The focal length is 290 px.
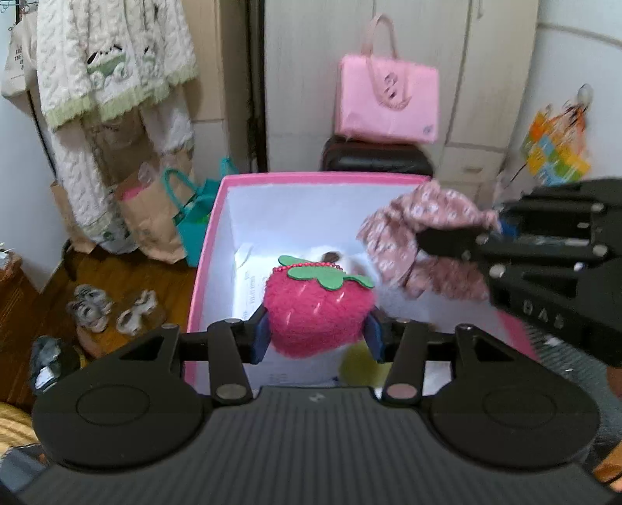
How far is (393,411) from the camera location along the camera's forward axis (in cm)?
5.1

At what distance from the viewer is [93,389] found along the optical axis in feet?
0.154

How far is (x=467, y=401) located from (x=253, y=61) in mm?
1008

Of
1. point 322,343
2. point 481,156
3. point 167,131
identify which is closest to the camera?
point 322,343

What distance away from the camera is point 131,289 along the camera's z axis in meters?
1.006

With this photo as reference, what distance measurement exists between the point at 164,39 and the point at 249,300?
858 mm

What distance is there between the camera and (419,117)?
0.804 m

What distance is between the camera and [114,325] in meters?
0.884

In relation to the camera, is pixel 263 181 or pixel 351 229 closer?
pixel 263 181

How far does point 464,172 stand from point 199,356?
1287 millimetres

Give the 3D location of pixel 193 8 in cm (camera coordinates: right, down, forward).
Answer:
(-41.2, -79.3, 68.7)

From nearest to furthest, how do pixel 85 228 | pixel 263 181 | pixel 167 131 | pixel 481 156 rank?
pixel 263 181 → pixel 85 228 → pixel 167 131 → pixel 481 156

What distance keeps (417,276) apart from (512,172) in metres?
1.220

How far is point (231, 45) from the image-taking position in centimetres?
87.4

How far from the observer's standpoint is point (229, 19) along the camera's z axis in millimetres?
798

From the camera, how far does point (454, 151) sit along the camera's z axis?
41.27 inches

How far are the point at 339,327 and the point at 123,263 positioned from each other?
131.4 cm

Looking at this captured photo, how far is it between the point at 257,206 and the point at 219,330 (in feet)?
0.629

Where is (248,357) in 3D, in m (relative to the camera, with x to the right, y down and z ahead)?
(-0.025, 0.045, 0.103)

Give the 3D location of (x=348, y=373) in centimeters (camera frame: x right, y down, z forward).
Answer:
(2.7, 10.5, 21.1)

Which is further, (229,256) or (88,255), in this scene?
(88,255)

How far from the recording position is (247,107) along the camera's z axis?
1138 millimetres

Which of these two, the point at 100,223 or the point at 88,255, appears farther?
the point at 88,255
